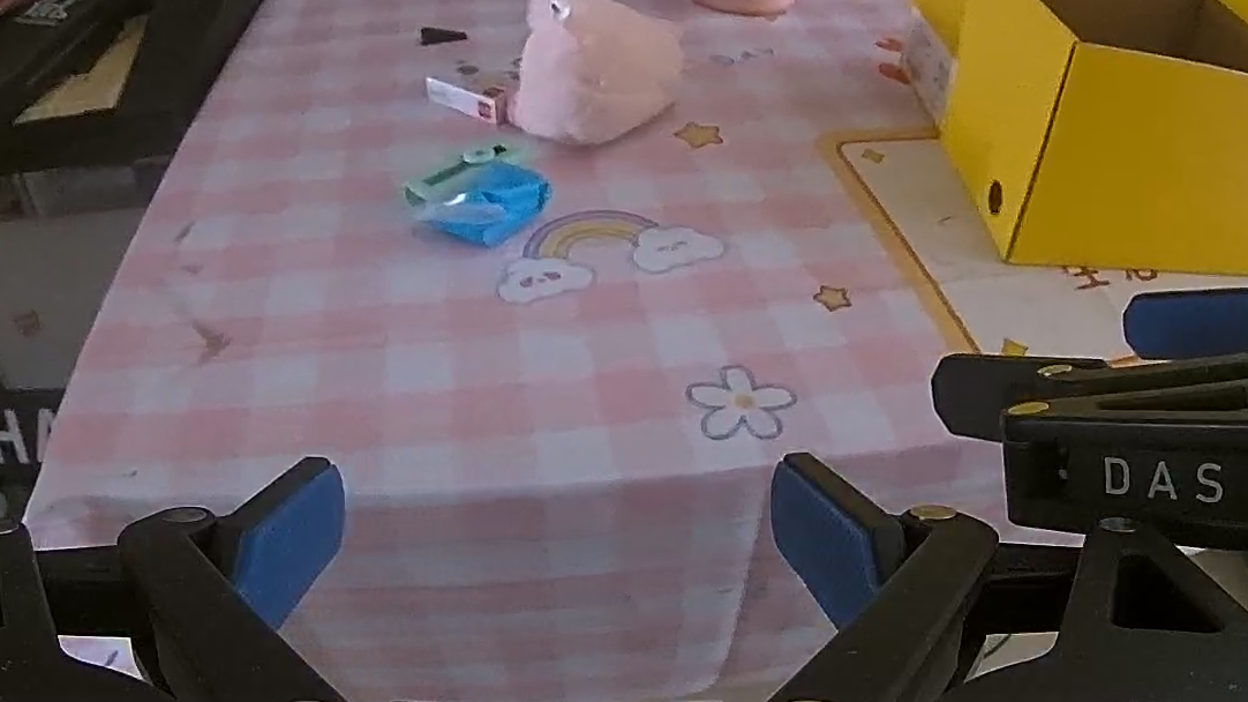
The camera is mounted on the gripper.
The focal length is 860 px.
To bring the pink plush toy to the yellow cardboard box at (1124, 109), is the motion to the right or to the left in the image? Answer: Right.
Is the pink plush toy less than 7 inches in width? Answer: Yes.
